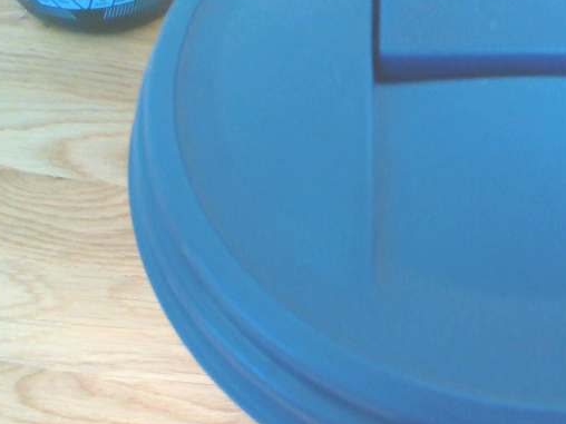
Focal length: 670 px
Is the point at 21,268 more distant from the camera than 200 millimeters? Yes
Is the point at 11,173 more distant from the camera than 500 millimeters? No
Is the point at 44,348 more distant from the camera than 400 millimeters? No
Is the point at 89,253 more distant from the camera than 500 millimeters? No
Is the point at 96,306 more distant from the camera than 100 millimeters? Yes
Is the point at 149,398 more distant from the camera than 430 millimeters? No
